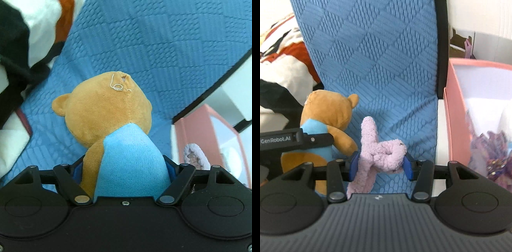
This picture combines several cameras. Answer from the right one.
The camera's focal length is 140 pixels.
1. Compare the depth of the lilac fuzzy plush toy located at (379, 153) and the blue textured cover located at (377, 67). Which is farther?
the blue textured cover
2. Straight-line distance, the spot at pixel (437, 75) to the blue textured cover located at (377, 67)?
approximately 0.15 m
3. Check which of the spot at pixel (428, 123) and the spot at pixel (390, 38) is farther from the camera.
the spot at pixel (428, 123)
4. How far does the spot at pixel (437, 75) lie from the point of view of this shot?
approximately 0.30 m
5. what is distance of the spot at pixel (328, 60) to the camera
approximately 0.34 m
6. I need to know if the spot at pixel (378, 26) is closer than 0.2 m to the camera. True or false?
false
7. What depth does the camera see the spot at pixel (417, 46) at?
approximately 0.26 m
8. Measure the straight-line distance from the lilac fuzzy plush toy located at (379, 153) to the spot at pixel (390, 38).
approximately 0.26 m
